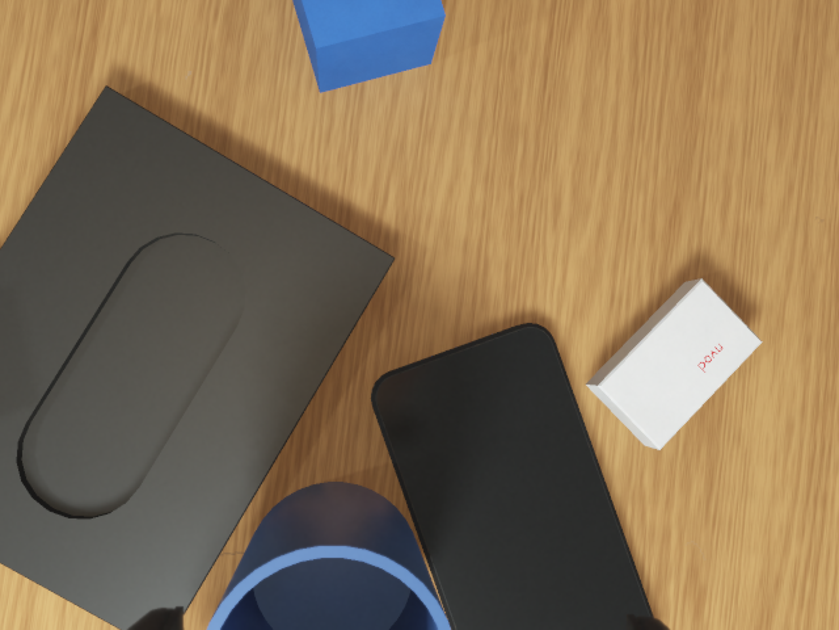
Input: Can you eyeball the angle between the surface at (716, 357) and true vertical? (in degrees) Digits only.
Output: 90
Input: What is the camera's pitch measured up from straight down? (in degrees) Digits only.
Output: 6
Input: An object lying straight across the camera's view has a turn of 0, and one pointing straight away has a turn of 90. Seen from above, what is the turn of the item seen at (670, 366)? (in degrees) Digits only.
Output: 45
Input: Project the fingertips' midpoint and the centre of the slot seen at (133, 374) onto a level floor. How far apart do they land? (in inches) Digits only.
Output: 3.5
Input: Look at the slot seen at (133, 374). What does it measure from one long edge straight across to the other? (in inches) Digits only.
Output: 1.8
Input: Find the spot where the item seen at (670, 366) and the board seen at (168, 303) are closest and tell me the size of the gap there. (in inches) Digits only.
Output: 3.5
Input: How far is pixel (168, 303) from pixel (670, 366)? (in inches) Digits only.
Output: 7.3
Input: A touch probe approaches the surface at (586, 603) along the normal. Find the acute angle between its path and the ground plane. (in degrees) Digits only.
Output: 90
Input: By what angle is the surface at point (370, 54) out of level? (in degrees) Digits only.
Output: 90
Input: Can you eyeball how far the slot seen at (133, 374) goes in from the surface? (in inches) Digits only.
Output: 0.2
